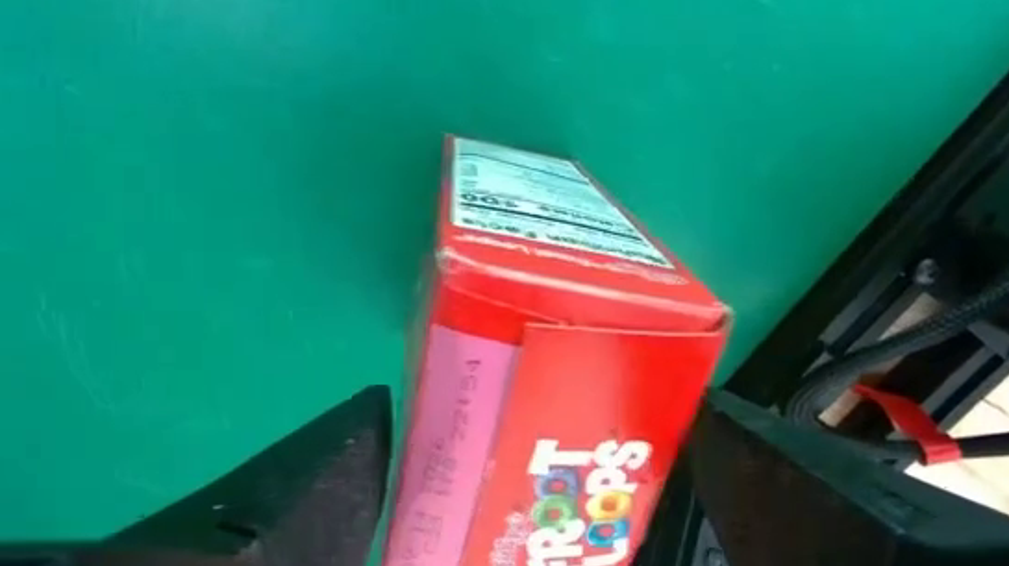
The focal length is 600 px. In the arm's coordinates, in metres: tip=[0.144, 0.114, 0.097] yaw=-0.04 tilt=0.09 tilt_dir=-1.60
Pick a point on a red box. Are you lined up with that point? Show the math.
Red box: at (576, 324)
Spot straight below the gripper: (554, 417)
Error right in the image ≈ 0.000 m
Error up in the image ≈ 0.028 m
Image right, in the arm's axes = (cos(yaw), sin(yaw)) = (cos(-0.04), sin(-0.04)) = (0.999, -0.040)
Image up, in the arm's axes = (-sin(yaw), cos(yaw)) = (0.040, 0.999)
Move = error right · image right + error up · image up = 0.000 · (0.999, -0.040) + 0.028 · (0.040, 0.999) = (0.001, 0.028) m
New position = tip + move = (0.144, 0.114) + (0.001, 0.028) = (0.145, 0.142) m
Distance to move = √(0.001² + 0.028²) = 0.028 m
Lined up (within 0.02 m)? 0.028 ≥ 0.02, so no
